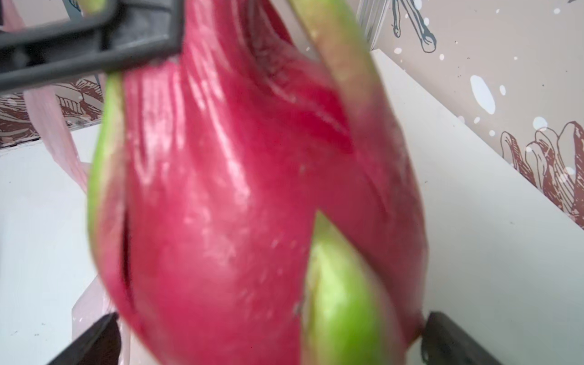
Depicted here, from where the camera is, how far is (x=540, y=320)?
0.368 m

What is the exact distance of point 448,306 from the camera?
0.365 meters

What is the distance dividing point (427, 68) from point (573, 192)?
285mm

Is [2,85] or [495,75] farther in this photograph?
[495,75]

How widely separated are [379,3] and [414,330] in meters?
0.668

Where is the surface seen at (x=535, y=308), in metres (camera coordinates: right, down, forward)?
(0.273, 0.130, 0.376)

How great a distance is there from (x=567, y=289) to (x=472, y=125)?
0.853 feet

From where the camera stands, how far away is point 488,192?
463 millimetres

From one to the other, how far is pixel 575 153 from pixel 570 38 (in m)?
0.142

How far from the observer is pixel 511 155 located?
0.508 m

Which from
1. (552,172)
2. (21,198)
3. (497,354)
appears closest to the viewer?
(497,354)

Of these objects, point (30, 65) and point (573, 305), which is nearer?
point (30, 65)

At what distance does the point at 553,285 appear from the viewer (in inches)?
15.51

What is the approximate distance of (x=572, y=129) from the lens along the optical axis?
430 millimetres

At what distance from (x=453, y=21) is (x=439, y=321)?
55.9 centimetres

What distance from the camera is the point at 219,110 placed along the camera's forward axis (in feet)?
0.177

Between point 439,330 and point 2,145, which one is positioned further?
point 2,145

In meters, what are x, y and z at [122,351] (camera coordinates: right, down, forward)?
(-0.148, 0.136, 0.269)

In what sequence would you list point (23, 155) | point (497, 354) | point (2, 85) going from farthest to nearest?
1. point (23, 155)
2. point (497, 354)
3. point (2, 85)

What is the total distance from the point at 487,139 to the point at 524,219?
146 mm

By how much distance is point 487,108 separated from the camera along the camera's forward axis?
0.517 m

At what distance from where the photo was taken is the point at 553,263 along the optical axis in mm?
410

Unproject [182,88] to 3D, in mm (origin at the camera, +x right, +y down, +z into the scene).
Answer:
(-21, -17, 55)
